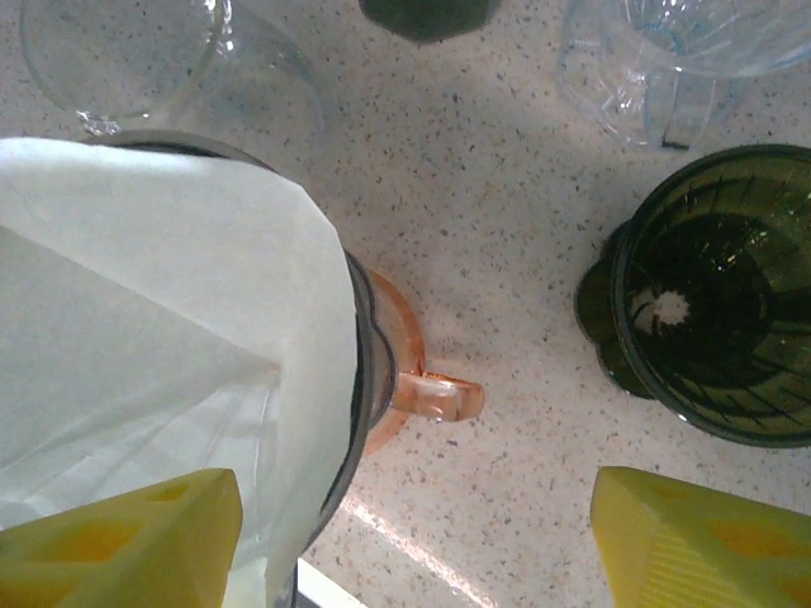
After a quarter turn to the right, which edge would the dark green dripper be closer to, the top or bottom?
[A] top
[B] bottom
[B]
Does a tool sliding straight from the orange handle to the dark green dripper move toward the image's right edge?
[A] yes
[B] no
[A]
